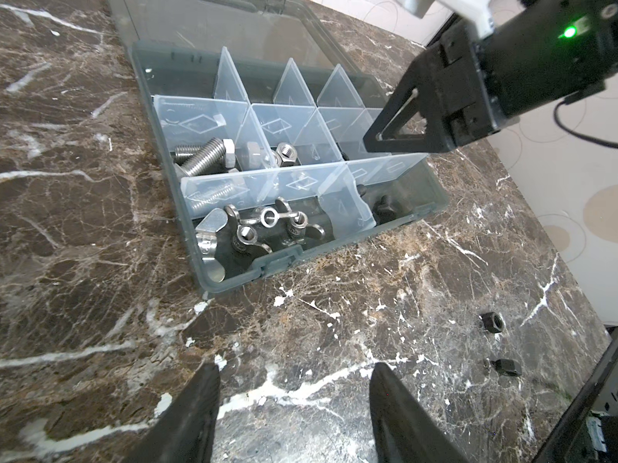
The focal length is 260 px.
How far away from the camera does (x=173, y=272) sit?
18.8cm

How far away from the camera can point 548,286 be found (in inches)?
18.31

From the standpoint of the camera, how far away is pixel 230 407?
0.17 m

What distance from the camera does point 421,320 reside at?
0.29 m

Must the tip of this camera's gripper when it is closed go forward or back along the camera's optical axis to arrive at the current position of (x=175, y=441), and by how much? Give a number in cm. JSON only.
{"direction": "back", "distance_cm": 3.5}

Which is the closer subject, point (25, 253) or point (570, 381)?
point (25, 253)

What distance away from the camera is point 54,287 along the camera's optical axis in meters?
0.15

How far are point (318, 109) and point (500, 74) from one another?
0.464ft

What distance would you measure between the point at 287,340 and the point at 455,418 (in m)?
0.19

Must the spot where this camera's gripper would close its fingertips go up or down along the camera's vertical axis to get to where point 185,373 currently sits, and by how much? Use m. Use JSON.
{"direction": "down", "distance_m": 0.038}

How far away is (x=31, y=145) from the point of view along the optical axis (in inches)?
6.85

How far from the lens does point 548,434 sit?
1.042ft

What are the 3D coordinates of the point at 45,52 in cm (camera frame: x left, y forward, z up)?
(22.5, 20.5, 14.3)

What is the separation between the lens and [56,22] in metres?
0.22

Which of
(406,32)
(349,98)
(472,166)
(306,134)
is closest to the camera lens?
(306,134)

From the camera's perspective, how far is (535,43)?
15.9 cm

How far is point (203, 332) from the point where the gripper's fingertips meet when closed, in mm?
114

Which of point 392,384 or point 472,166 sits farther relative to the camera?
point 472,166

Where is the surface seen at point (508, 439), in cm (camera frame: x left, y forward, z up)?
(-20.7, 28.5, -20.3)

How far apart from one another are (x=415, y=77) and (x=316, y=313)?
19.2 cm

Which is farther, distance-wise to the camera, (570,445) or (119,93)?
(570,445)

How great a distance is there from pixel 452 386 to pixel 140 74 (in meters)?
0.39

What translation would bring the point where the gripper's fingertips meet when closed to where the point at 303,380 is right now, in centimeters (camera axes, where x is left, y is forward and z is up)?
(-0.1, 10.9, -6.0)

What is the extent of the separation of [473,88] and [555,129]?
23.74 inches

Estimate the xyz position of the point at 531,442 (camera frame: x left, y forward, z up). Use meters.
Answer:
(-0.240, 0.299, -0.215)

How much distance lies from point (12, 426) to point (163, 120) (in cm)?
18.9

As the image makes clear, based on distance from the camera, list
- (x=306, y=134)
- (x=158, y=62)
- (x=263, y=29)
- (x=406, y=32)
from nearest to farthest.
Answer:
(x=158, y=62), (x=306, y=134), (x=263, y=29), (x=406, y=32)
